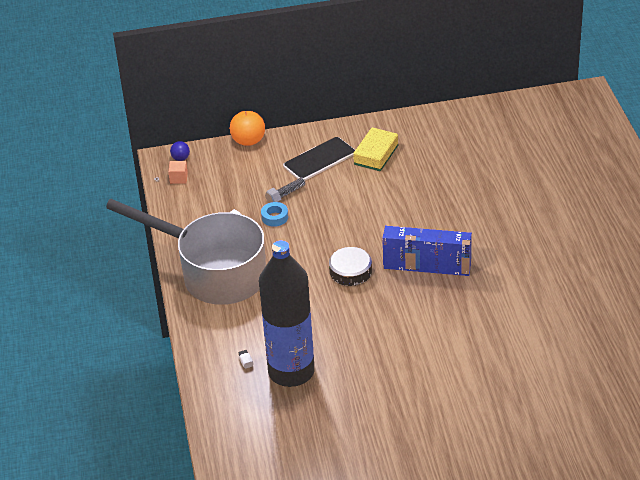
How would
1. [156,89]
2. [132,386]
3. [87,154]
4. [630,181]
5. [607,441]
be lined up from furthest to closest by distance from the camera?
[87,154] > [132,386] > [156,89] > [630,181] > [607,441]

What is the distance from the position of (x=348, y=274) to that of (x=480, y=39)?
0.88 meters

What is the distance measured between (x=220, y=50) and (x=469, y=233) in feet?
2.72

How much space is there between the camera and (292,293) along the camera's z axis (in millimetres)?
2787

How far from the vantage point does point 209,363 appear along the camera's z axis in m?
3.00

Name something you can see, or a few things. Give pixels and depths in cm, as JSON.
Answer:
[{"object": "bolt", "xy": [284, 190], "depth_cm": 332.9}, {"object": "sponge", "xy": [375, 149], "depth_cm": 340.0}]

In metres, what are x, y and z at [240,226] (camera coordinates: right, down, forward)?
(-0.160, -0.027, 3.185)

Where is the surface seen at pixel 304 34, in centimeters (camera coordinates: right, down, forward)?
(-3.5, -46.9, 361.7)

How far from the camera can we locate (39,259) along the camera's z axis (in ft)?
14.47

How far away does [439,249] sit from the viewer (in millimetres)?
3105

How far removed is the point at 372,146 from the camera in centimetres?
340.8

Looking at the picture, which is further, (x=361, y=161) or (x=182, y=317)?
(x=361, y=161)

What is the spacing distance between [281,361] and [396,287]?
0.34 m

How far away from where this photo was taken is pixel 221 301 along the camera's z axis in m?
3.11

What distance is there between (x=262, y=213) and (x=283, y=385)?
0.47 m

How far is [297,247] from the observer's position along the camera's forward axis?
10.589 ft

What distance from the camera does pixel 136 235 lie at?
446.5 cm

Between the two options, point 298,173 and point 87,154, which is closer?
point 298,173
